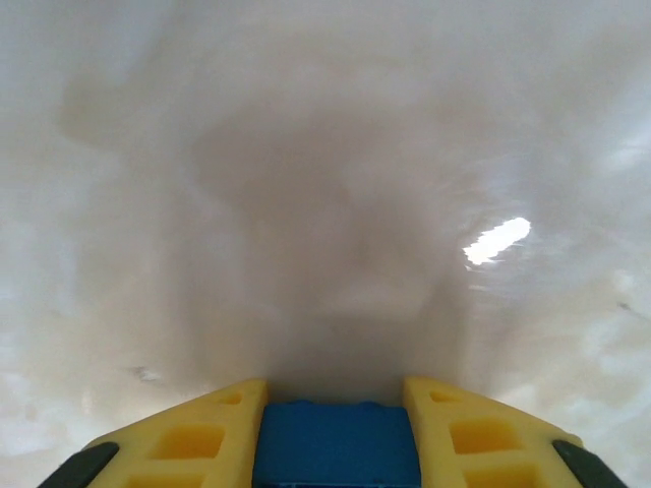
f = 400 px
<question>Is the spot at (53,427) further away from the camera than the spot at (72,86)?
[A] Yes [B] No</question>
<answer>[A] Yes</answer>
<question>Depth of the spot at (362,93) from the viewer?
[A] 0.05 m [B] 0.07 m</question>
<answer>[B] 0.07 m</answer>
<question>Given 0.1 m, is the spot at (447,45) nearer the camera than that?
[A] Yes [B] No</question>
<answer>[A] Yes</answer>
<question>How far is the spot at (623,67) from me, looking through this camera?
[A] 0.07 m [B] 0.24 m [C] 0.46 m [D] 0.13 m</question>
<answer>[A] 0.07 m</answer>
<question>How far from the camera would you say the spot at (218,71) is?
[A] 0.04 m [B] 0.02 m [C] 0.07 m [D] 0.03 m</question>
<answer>[C] 0.07 m</answer>
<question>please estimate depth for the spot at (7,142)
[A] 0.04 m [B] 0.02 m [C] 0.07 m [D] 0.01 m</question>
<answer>[C] 0.07 m</answer>
